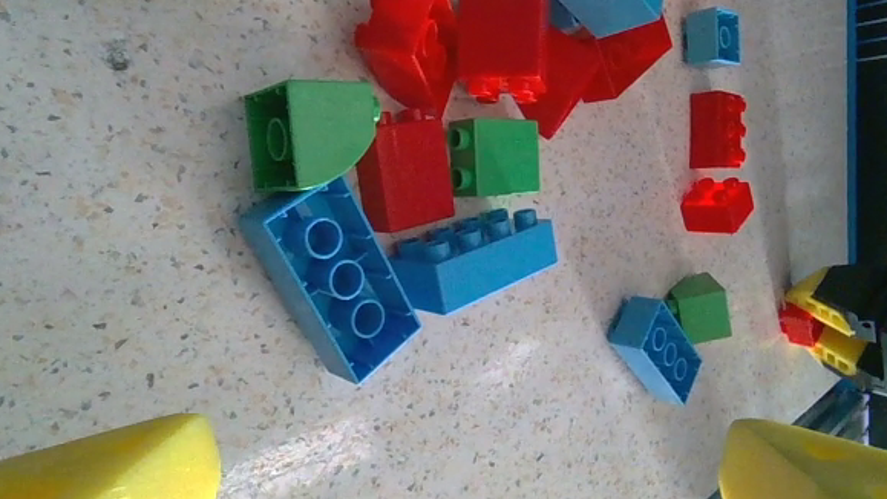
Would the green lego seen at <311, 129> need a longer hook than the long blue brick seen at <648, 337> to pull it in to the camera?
no
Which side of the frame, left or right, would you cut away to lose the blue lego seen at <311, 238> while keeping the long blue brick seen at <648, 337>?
left
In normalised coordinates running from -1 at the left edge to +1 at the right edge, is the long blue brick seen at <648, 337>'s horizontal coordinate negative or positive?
positive
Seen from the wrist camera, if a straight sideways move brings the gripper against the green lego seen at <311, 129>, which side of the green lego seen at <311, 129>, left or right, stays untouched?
left
